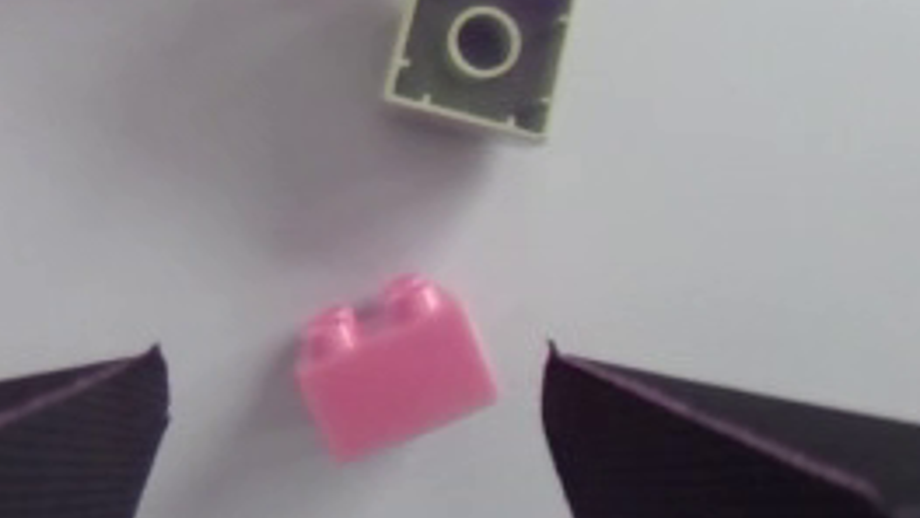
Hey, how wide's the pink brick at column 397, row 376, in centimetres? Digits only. 3.1
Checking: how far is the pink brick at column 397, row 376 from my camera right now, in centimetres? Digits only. 13.2
